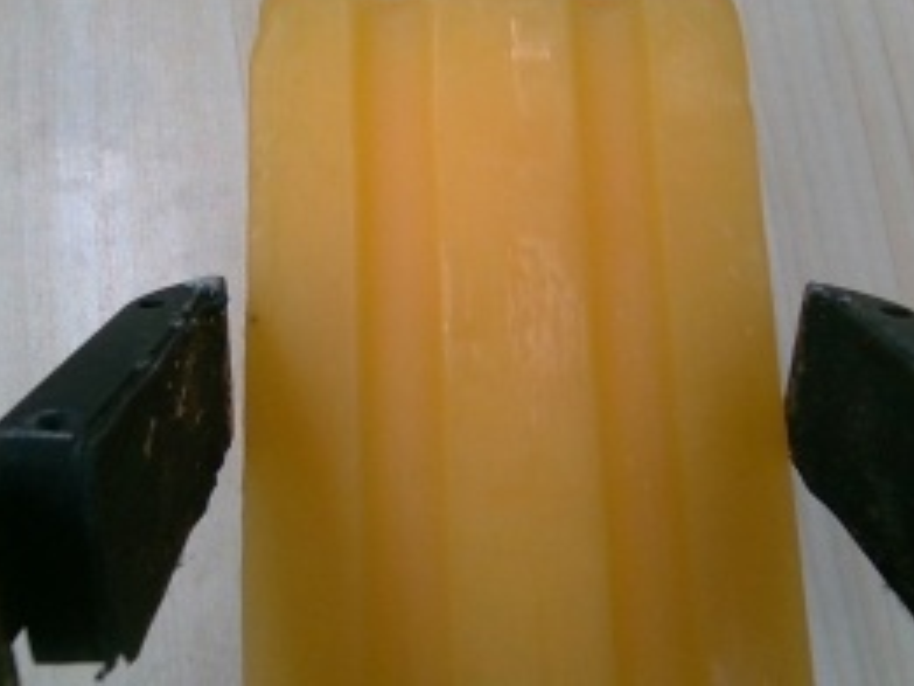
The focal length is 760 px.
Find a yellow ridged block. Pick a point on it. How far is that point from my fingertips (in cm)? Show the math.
Where the fingertips would meet: at (493, 309), depth: about 11.2 cm
Yellow ridged block: at (516, 351), depth: about 10.0 cm
Ahead = object depth - fingertip depth = 10.0 - 11.2 = -1.2 cm
Right of the fingertips: about 0.2 cm
Down from the fingertips: about 0.5 cm
Total distance = sqrt(ahead^2 + right^2 + down^2) = sqrt((-1.2)^2 + 0.2^2 + 0.5^2) = 1.3 cm
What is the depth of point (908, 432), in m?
0.076
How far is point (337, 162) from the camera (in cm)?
10.3
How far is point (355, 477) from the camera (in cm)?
9.6
